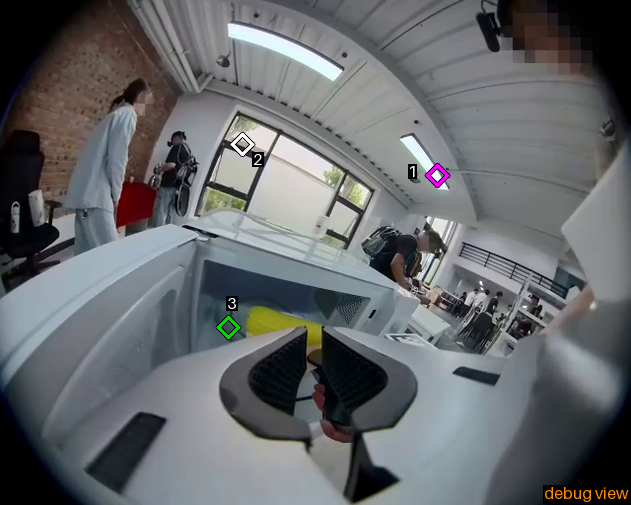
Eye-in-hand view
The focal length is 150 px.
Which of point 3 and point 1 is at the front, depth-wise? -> Point 3.
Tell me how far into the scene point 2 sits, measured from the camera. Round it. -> 8 feet.
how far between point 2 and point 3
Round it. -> 11 feet.
